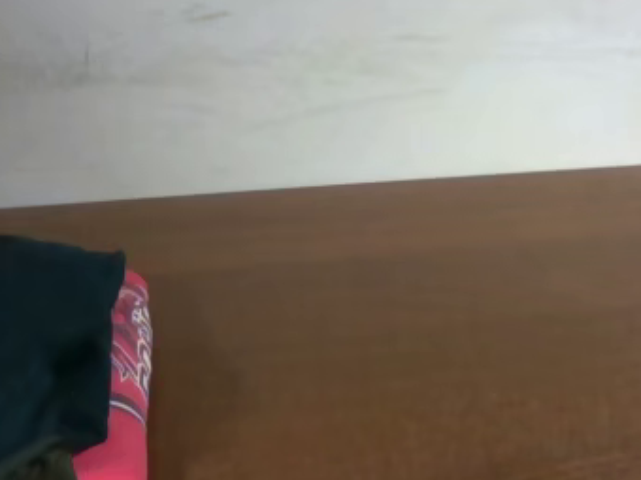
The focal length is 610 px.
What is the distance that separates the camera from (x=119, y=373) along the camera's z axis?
12.89 inches

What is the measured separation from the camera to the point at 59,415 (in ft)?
0.84

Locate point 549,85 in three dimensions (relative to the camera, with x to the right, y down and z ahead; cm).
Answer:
(23.1, -15.5, 59.9)

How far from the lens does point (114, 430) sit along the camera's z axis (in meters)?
0.29

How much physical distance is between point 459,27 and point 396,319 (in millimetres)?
304

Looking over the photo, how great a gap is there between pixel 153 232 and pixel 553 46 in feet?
1.36

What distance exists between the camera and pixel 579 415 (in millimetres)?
329

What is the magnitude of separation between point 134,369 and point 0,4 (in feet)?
1.21

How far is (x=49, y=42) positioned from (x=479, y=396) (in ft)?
1.52

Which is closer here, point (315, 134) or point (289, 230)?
point (289, 230)

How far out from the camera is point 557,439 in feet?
1.03

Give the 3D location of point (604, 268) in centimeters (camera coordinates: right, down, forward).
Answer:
(22.4, 2.2, 46.4)

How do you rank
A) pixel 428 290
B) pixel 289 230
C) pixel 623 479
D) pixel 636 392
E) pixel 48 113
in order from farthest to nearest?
pixel 48 113 → pixel 289 230 → pixel 428 290 → pixel 636 392 → pixel 623 479

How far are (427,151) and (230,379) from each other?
34.6cm

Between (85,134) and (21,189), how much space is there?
86 mm

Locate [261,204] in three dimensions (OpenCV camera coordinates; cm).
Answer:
(-5.5, -3.4, 59.6)

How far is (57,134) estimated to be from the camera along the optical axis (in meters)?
0.59

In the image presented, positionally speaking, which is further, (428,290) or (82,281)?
(428,290)

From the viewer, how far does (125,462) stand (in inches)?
11.11

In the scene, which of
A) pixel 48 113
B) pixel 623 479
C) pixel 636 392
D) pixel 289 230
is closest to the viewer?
pixel 623 479

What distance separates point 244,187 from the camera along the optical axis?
0.63 meters

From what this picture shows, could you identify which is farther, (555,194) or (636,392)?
(555,194)

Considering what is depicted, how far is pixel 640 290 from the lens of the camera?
0.43 m
